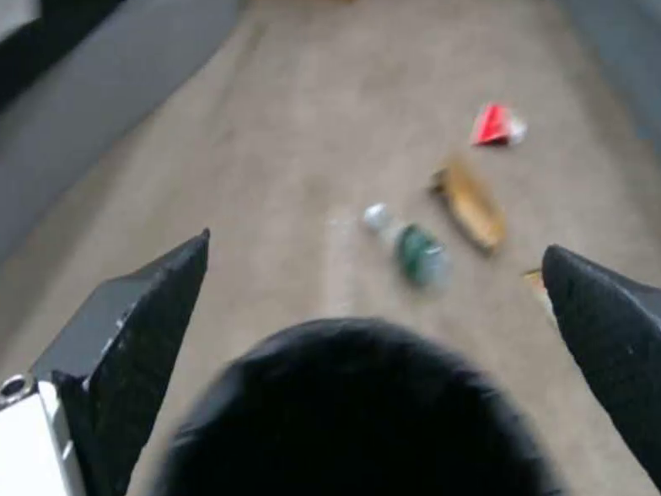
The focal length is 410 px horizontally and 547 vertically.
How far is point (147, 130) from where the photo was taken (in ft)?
3.112

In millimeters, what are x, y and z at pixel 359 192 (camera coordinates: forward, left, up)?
(848, -62, 86)

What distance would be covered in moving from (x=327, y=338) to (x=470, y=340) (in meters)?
0.411

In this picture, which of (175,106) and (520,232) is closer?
(520,232)

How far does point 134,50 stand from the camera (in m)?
0.915

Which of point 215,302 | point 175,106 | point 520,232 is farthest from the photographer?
point 175,106

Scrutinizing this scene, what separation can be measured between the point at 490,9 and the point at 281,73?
87.2 centimetres

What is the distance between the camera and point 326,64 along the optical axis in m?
1.189

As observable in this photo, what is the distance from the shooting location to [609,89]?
1.158 metres

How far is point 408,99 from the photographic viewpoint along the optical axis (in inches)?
42.78

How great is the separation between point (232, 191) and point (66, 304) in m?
0.321

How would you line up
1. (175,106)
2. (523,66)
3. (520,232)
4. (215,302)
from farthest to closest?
(523,66) → (175,106) → (520,232) → (215,302)

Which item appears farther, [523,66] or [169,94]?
[523,66]

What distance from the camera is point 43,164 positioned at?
0.742m

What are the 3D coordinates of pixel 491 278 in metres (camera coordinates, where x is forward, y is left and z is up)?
(0.717, -0.287, -0.041)

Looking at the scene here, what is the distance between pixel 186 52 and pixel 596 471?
3.589 feet

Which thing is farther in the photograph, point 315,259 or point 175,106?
point 175,106

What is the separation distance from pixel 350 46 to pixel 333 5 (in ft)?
0.918

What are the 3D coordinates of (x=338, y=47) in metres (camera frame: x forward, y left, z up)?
(1.261, -0.027, 0.461)

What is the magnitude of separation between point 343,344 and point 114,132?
2.634 ft

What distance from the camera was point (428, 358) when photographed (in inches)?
11.61

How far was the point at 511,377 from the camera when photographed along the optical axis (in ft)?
1.983

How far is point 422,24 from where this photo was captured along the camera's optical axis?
1.396 m
